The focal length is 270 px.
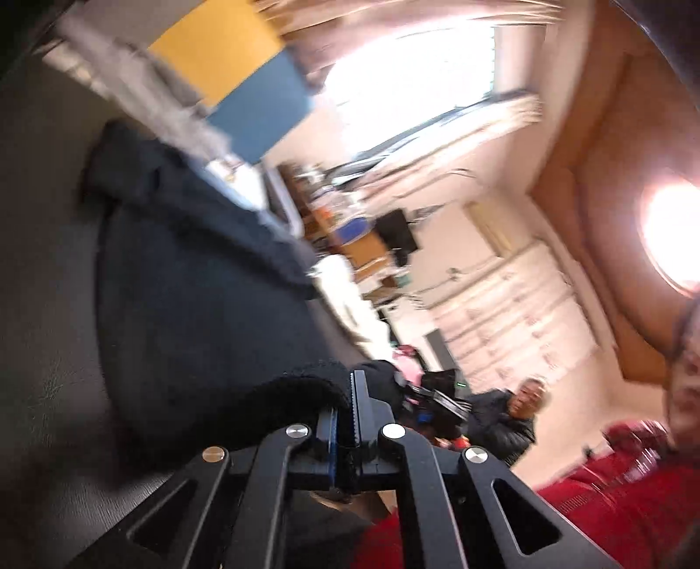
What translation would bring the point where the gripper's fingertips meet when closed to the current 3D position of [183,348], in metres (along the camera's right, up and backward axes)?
(-0.129, 0.000, -0.058)

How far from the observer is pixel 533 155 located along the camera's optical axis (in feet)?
6.783

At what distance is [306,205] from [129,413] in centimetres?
144.2

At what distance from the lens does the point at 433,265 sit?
322.3cm

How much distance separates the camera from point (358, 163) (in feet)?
5.618

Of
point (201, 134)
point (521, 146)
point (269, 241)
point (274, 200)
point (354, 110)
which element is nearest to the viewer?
point (269, 241)

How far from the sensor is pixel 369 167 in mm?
1741

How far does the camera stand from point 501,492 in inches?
2.07

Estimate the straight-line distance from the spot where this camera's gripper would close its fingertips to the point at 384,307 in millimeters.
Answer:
3030

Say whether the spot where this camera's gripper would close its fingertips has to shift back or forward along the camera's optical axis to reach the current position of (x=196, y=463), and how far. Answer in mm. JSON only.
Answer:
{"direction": "back", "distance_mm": 68}

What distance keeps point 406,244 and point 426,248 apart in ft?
1.690

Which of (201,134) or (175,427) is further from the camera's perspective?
(201,134)

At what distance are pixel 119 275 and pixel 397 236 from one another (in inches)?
110.90

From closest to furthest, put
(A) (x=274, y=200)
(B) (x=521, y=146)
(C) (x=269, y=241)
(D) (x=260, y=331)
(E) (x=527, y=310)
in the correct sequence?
(D) (x=260, y=331), (C) (x=269, y=241), (A) (x=274, y=200), (B) (x=521, y=146), (E) (x=527, y=310)

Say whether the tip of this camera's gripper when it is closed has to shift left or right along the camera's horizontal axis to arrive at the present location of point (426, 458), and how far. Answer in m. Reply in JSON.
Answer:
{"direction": "right", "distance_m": 0.023}

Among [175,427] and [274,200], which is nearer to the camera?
[175,427]

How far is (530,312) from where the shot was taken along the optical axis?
2.777 meters

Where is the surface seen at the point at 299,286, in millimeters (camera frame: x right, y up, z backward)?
(-79, 34, -477)

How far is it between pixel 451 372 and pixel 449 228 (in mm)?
3226

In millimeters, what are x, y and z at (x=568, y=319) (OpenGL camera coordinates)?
(2880, -178, -2583)

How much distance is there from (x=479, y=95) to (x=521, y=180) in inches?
59.50

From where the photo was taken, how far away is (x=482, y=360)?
9.530 feet

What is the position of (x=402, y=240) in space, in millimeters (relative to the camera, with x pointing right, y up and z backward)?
(636, 707, -2824)

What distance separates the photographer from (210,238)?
0.955ft

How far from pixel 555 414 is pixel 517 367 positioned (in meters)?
0.900

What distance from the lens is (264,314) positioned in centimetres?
34.0

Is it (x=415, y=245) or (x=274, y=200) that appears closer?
(x=274, y=200)
